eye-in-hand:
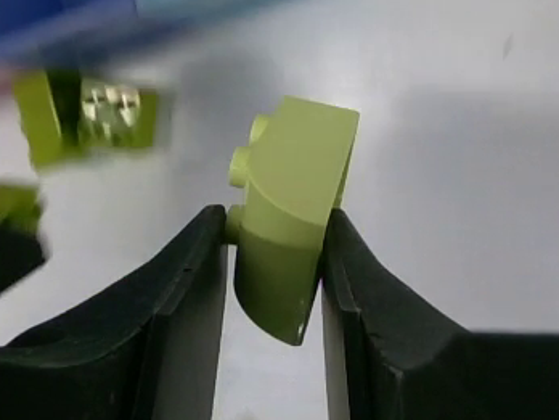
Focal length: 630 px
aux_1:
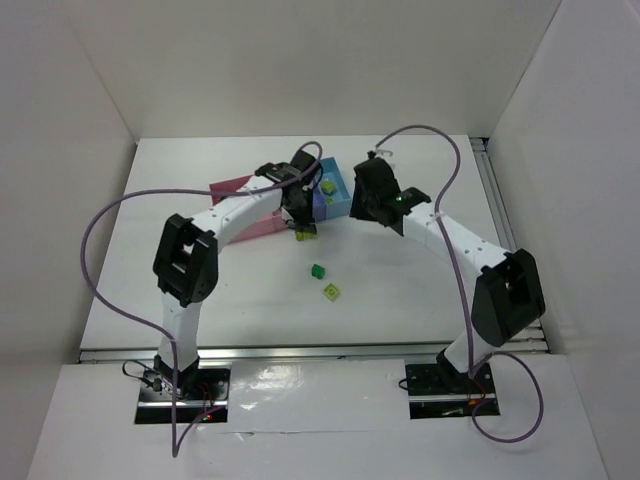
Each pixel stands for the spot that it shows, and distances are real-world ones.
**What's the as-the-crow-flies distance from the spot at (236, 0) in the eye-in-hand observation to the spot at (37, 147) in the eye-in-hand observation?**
117 millimetres

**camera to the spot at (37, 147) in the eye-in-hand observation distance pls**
298 millimetres

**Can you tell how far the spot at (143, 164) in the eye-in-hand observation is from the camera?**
320 millimetres

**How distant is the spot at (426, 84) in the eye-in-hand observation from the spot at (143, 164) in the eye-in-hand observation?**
145 millimetres

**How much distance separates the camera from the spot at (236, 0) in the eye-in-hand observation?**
270 millimetres

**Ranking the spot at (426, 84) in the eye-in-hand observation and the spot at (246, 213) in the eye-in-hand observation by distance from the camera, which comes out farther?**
the spot at (426, 84) in the eye-in-hand observation

